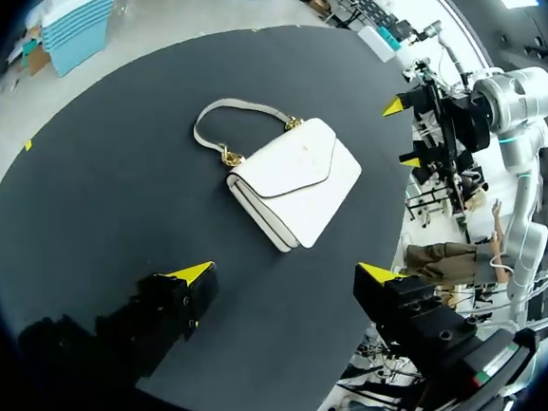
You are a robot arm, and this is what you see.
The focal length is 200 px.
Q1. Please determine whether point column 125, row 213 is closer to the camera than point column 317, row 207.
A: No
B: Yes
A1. B

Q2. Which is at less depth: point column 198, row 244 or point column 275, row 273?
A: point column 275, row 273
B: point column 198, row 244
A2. B

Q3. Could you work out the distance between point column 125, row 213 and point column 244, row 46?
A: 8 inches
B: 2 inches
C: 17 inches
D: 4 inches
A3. C

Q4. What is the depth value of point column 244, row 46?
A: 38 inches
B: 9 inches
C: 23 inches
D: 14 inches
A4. D

